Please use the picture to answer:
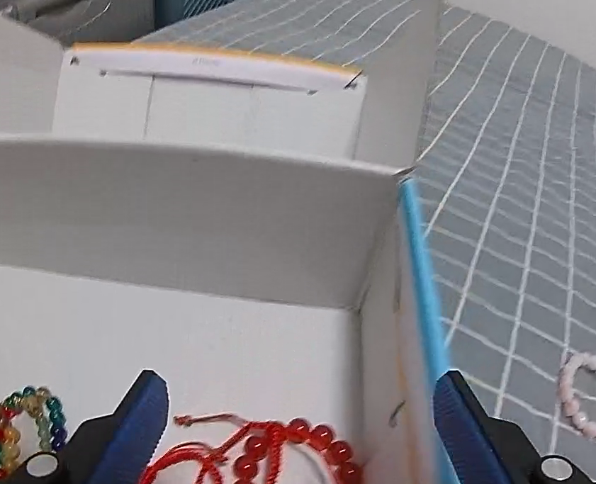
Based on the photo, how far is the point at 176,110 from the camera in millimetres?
433

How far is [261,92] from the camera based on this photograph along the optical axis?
1.429ft

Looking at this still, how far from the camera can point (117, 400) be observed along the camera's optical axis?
0.236 metres

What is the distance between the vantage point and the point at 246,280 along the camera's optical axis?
0.288 metres

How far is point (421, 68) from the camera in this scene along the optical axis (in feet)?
0.773

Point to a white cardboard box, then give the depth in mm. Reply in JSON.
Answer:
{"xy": [153, 203], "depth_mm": 247}

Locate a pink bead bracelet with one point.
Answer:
(589, 395)

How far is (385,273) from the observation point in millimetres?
240

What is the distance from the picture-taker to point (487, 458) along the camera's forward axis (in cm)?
7.2

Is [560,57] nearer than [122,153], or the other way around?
[122,153]

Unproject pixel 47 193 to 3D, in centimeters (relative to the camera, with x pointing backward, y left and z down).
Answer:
(-24.3, 15.9, -3.2)

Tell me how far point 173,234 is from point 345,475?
6.87 inches

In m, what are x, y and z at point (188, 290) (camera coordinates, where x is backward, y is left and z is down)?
(-0.299, 0.077, 0.034)

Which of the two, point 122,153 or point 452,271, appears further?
point 452,271

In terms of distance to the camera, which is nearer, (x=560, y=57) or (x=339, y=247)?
(x=339, y=247)

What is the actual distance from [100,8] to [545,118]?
820 millimetres

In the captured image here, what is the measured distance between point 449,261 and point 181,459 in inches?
10.33

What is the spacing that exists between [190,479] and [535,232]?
1.299 ft

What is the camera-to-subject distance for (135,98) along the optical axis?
42.8 cm

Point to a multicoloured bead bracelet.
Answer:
(10,434)

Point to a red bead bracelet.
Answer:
(316, 480)
